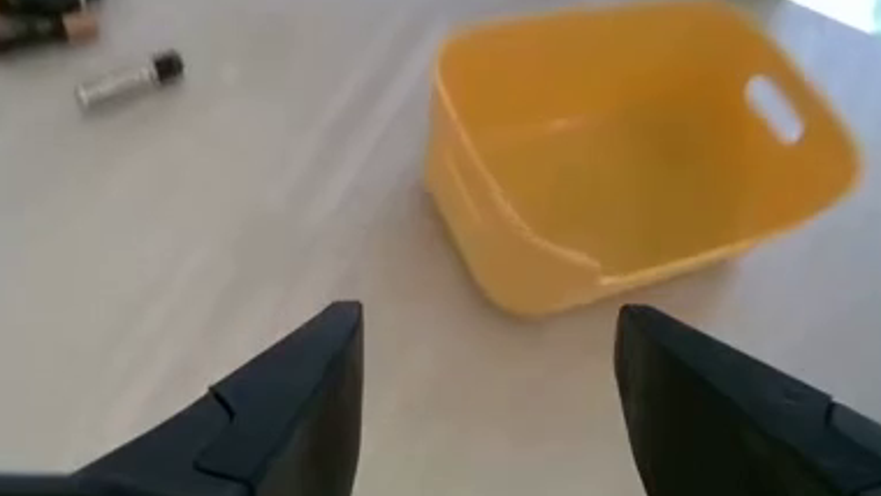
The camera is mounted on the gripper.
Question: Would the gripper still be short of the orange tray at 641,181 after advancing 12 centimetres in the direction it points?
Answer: yes

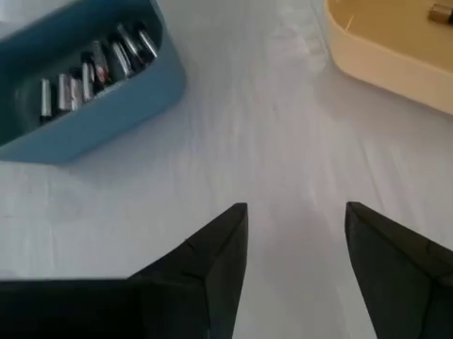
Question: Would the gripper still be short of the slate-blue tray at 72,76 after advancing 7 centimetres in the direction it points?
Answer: yes

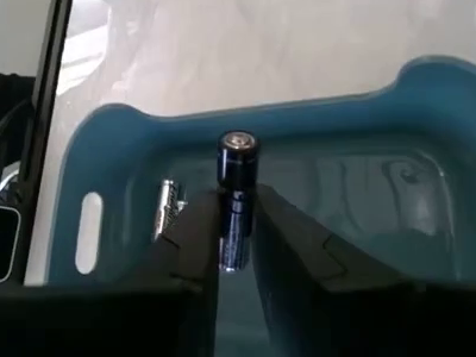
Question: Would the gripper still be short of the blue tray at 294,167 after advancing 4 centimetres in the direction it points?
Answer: yes

